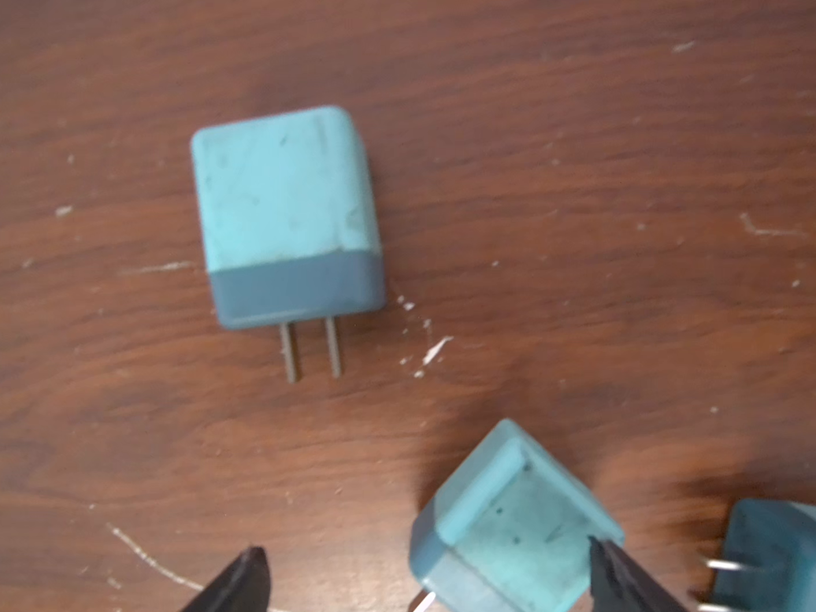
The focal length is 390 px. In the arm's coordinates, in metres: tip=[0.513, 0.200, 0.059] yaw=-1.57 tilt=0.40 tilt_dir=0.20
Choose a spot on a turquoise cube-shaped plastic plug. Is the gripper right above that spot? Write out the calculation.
Turquoise cube-shaped plastic plug: pixel (510, 540)
Going straight down, the gripper lands at: (429, 554)
Offset right in the picture ~ 0.021 m
Offset up in the picture ~ 0.005 m
Picture right, in the arm's axes = (cos(yaw), sin(yaw)) = (cos(-1.57), sin(-1.57)) = (0.001, -1.000)
Picture up, in the arm's axes = (-sin(yaw), cos(yaw)) = (1.000, 0.001)
Move = offset right * picture right + offset up * picture up = 0.021 * (0.001, -1.000) + 0.005 * (1.000, 0.001) = (0.005, -0.021) m
Goal = tip + move = (0.513, 0.200) + (0.005, -0.021) = (0.518, 0.179) m
Length of the move = sqrt(0.005**2 + (-0.021)**2) = 0.022 m
Lined up (within 0.02 m)? 0.022 >= 0.02, so no
